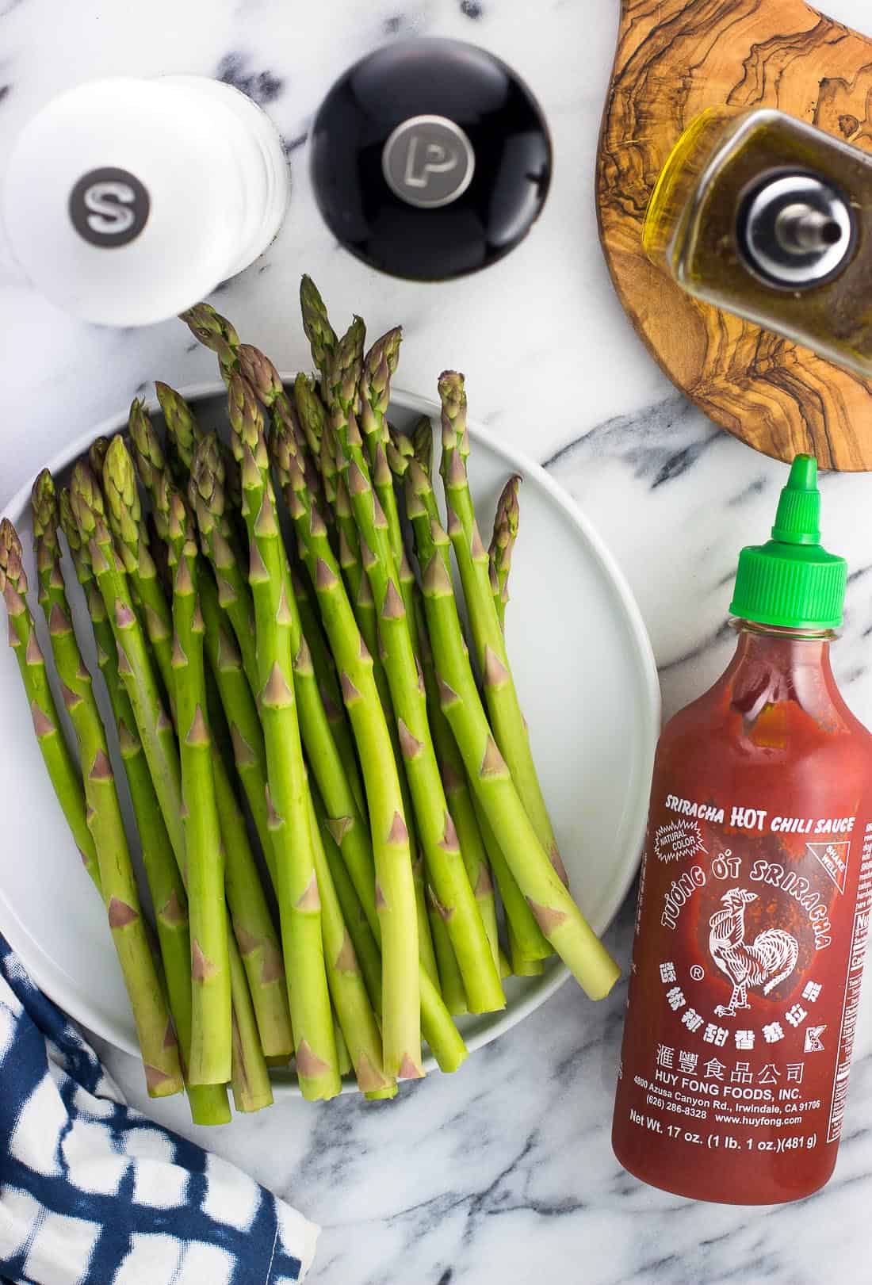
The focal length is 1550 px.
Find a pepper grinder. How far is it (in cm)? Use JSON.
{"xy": [429, 159], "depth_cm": 42.4}
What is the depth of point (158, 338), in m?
0.464
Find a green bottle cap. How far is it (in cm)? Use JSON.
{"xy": [793, 564], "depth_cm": 40.6}
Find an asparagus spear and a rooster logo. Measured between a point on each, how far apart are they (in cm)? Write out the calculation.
Asparagus spear: pixel (285, 755), depth ≈ 41.5 cm
Rooster logo: pixel (745, 955), depth ≈ 41.8 cm
Difference in the image plane ≈ 13.5 cm
Depth difference = 41.8 - 41.5 = 0.3 cm
Distance = sqrt(difference in the image plane^2 + depth difference^2) = sqrt(13.5^2 + 0.3^2) = 13.5 cm
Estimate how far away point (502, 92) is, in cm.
43.3
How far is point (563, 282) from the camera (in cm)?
45.8
